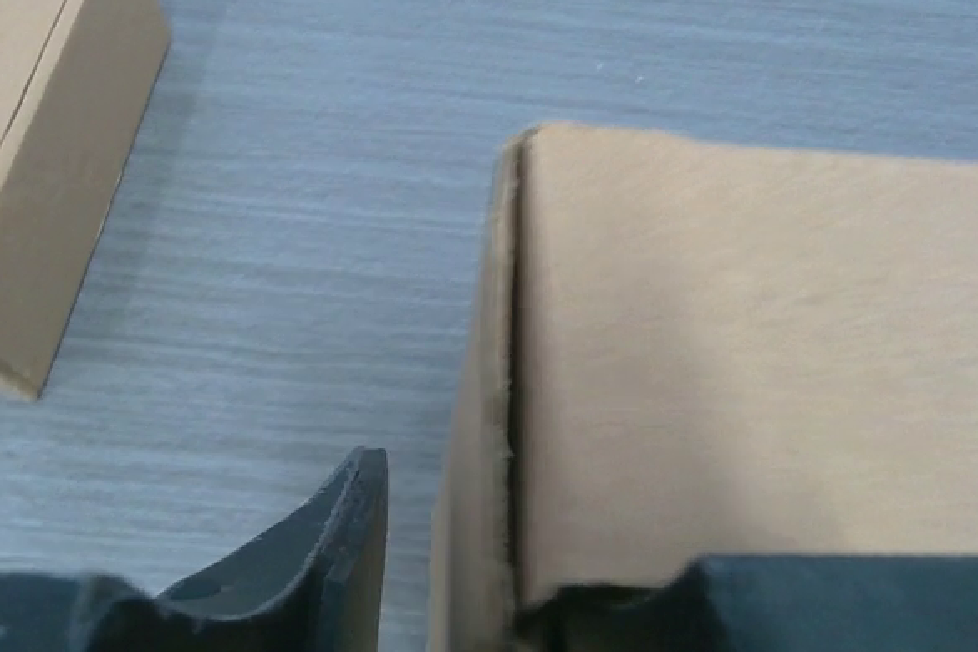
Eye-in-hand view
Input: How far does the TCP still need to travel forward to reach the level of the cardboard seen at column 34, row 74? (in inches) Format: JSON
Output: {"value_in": 5.8}
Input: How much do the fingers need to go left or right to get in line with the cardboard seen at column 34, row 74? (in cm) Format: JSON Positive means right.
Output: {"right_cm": -14.1}
